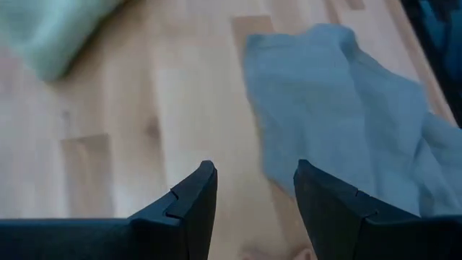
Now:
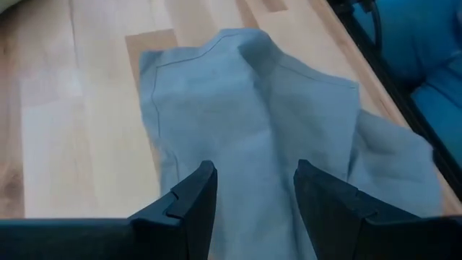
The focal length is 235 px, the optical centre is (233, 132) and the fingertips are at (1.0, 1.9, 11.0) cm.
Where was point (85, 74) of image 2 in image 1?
[200, 47]
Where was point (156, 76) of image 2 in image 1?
[257, 55]
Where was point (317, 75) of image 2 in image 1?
[388, 74]
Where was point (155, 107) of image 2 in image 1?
[256, 82]
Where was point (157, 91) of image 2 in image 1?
[258, 69]
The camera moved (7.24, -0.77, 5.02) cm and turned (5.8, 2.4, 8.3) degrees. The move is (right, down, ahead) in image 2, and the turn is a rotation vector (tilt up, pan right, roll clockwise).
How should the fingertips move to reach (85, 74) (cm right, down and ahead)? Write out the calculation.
Same point in image 1: (200, 47)
Lens distortion: small
Without the rotation = (200, 47) rotated by (-5.8, -2.4, -8.3) degrees = (181, 79)
Disparity in x = 181 - 85 = 96 px
Pixels from centre = 181 - 233 = -52 px
Depth = (focal length * move right - pixels from centre * move ahead) / disparity = (235 * 7.24 - (-52) * 5.02) / 96 = (1701.4 - (-261.04)) / 96 = 1962.44 / 96 = 20.4 cm
Right of the camera: about -13.0 cm
Down from the camera: about -5.1 cm
From the fingertips = (right, down, depth) - fingertips = (-13.0, -5.1, 20.4) - (1.0, 1.9, 11.0) = (-14.0, -7.0, 9.4) cm
Between the fingers? no
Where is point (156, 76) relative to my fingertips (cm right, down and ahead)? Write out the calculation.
Same point in image 1: (257, 55)
Lens distortion: small
Without the rotation = (257, 55) rotated by (-5.8, -2.4, -8.3) degrees = (237, 79)
Disparity in x = 237 - 156 = 81 px
Pixels from centre = 237 - 233 = 4 px
Depth = (focal length * move right - pixels from centre * move ahead) / disparity = (235 * 7.24 - 4 * 5.02) / 81 = (1701.4 - 20.08) / 81 = 1681.32 / 81 = 20.8 cm
Right of the camera = (x - centre x) * depth / focal length = (156 - 233) * 20.8 / 235 = -6.8 cm
Down from the camera = (y - centre y) * depth / focal length = (76 - 132) * 20.8 / 235 = -5.0 cm
From the fingertips = (right, down, depth) - fingertips = (-6.8, -5.0, 20.8) - (1.0, 1.9, 11.0) = (-7.8, -6.9, 9.8) cm
Between the fingers? no
